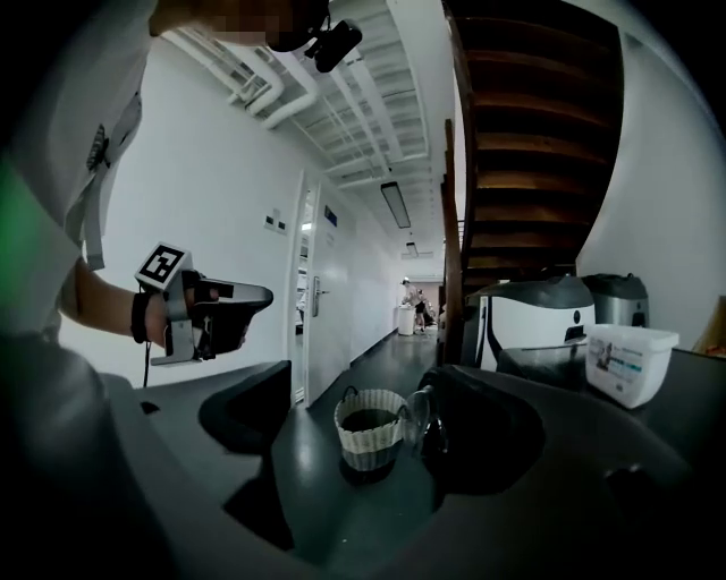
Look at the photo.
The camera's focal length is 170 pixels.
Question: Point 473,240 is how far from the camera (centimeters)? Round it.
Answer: 136 centimeters

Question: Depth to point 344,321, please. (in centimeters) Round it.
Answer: 199 centimeters

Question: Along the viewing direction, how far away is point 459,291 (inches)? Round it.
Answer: 63 inches

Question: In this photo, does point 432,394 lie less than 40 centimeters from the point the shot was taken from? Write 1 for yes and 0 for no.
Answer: 0

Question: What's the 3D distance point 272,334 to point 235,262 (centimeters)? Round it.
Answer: 57 centimeters

